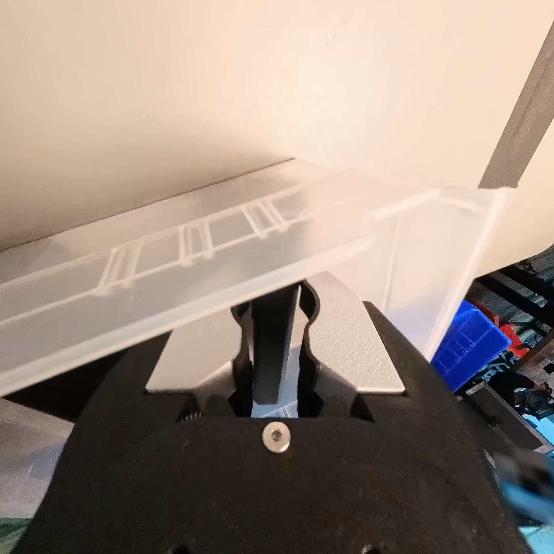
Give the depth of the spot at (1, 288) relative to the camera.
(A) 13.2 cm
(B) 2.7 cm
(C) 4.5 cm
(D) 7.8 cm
(D)
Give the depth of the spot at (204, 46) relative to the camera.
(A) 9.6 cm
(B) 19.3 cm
(A)
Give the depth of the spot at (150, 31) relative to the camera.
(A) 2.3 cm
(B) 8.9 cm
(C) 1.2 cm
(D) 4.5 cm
(B)
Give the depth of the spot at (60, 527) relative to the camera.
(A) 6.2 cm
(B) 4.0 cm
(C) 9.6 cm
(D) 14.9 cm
(B)
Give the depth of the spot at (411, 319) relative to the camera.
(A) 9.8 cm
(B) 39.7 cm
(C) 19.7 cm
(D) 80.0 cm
(A)
